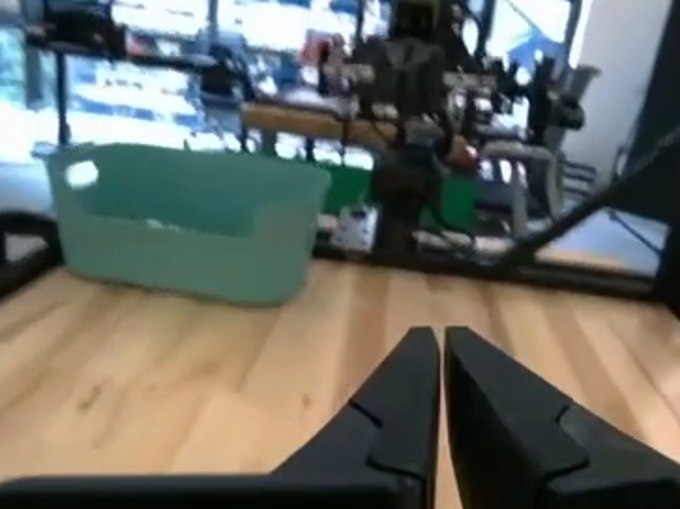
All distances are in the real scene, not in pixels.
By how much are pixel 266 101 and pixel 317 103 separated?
0.182 metres

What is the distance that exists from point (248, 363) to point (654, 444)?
34.0 cm

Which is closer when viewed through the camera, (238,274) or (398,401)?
(398,401)

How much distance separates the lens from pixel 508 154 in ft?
7.418

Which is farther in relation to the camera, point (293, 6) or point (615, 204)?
point (293, 6)

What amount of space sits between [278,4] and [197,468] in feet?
15.210

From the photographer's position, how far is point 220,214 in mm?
764

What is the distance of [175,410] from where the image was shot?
0.453m

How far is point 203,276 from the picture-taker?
2.015ft

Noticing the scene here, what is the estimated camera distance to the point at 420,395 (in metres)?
0.076

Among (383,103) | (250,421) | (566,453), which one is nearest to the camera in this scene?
(566,453)

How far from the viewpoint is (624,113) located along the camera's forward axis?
439.2 centimetres

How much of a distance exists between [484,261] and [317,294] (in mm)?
237

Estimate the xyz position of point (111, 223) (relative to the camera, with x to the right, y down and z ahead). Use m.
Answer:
(-0.221, -0.030, 0.606)

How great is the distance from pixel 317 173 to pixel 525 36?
4379mm

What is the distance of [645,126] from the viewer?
424.0 cm

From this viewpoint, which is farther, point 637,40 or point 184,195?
point 637,40

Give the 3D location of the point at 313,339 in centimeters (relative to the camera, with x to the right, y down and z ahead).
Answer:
(-2.4, 8.0, 57.8)

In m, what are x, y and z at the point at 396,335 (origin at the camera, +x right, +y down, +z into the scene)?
(0.057, 0.081, 0.604)

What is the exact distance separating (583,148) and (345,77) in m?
4.485

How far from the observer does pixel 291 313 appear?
2.051ft

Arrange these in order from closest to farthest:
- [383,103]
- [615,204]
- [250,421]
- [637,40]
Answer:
1. [250,421]
2. [383,103]
3. [615,204]
4. [637,40]

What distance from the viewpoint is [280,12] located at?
457.3 centimetres
